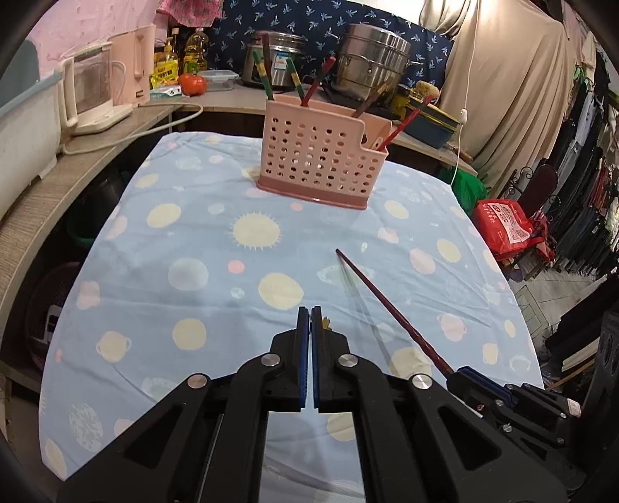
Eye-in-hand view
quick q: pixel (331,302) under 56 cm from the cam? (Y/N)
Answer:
Y
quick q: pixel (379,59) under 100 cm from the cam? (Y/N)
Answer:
Y
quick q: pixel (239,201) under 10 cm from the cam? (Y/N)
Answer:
N
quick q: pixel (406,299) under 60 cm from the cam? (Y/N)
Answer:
Y
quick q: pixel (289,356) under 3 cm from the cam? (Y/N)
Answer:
N
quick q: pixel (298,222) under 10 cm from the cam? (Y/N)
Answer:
N
